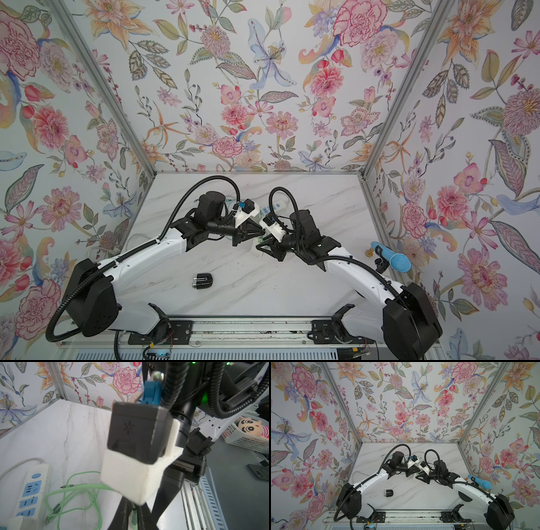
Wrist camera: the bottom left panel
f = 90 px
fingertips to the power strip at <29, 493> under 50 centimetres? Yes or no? yes
